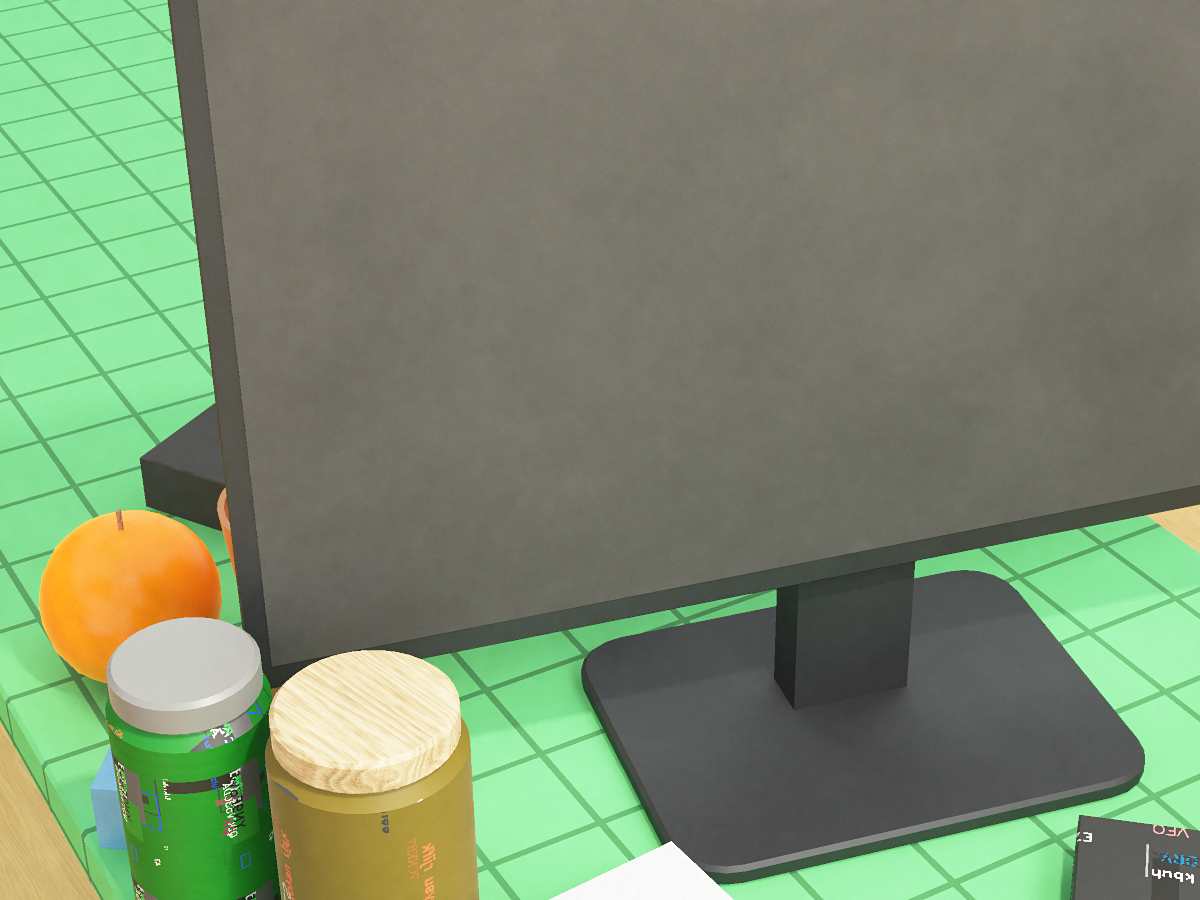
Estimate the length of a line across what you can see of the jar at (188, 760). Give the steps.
Physical size ≈ 5.7 cm
Edges: (113, 764), (264, 757)
Size in the image = sqrt((264 - 113)^2 + (764 - 757)^2) = 151 px
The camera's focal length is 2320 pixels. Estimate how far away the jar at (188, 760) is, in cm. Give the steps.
Distance = focal length * physical size / size in the image = 2320 * 5.7 / 151 = 87.6 cm
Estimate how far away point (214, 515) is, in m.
1.187
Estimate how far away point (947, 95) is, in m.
0.893
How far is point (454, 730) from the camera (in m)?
0.851
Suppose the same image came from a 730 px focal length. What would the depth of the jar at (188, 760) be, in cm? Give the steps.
Distance = focal length * physical size / size in the image = 730 * 5.7 / 151 = 27.6 cm
